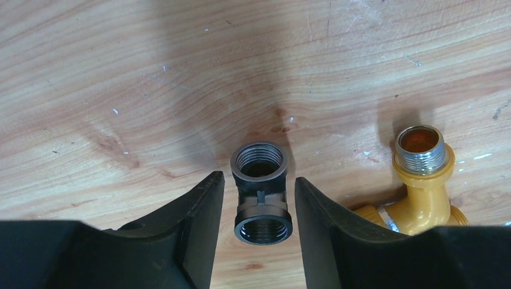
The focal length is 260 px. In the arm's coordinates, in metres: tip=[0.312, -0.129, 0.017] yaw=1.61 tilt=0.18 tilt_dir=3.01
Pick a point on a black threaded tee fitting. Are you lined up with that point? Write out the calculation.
Black threaded tee fitting: at (262, 198)
Where the gripper would land: (258, 179)
Error right in the picture ≈ 0.001 m
Error up in the picture ≈ 0.022 m, after correcting for the viewing angle (in raw pixels, the point is below the landing spot)
Picture right, in the arm's axes = (cos(yaw), sin(yaw)) = (cos(1.61), sin(1.61)) = (-0.039, 0.999)
Picture up, in the arm's axes = (-sin(yaw), cos(yaw)) = (-0.999, -0.039)
Move = error right · picture right + error up · picture up = 0.001 · (-0.039, 0.999) + 0.022 · (-0.999, -0.039) = (-0.022, 0.000) m
Target = tip + move = (0.312, -0.129) + (-0.022, 0.000) = (0.290, -0.129) m
Length of the move = √((-0.022)² + 0.000²) = 0.022 m
Lined up (within 0.02 m)? 0.022 ≥ 0.02, so no
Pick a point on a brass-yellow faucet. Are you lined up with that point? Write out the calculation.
Brass-yellow faucet: at (423, 180)
Where the gripper would land: (258, 179)
Error right in the picture ≈ 0.079 m
Error up in the picture ≈ 0.018 m
Picture right, in the arm's axes = (cos(yaw), sin(yaw)) = (cos(1.61), sin(1.61)) = (-0.039, 0.999)
Picture up, in the arm's axes = (-sin(yaw), cos(yaw)) = (-0.999, -0.039)
Move = error right · picture right + error up · picture up = 0.079 · (-0.039, 0.999) + 0.018 · (-0.999, -0.039) = (-0.021, 0.078) m
Target = tip + move = (0.312, -0.129) + (-0.021, 0.078) = (0.291, -0.051) m
Length of the move = √((-0.021)² + 0.078²) = 0.081 m
Lined up (within 0.02 m)? 0.081 ≥ 0.02, so no
